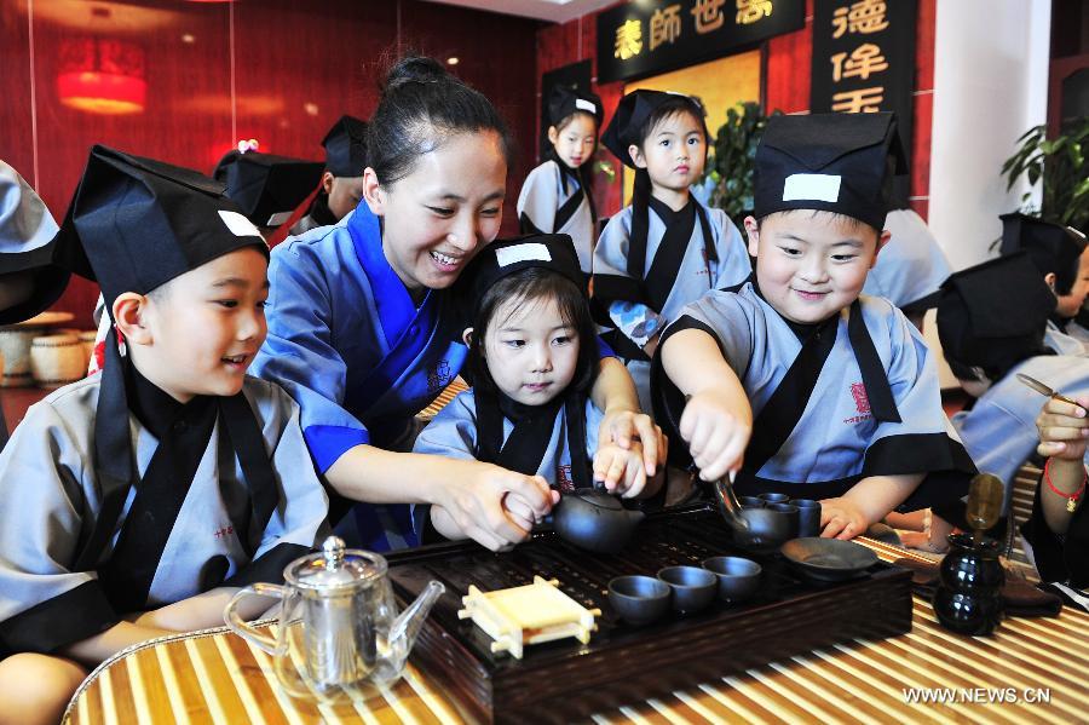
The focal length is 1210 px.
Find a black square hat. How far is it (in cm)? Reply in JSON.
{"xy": [147, 223], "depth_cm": 146.8}
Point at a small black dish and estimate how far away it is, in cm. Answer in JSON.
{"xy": [828, 558], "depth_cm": 134.1}
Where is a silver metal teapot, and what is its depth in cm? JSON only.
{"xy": [336, 623], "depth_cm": 114.6}
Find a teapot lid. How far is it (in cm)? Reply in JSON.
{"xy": [335, 567], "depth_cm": 114.8}
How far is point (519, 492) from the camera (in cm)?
141.7
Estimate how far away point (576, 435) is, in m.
1.905
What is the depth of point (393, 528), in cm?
197.3
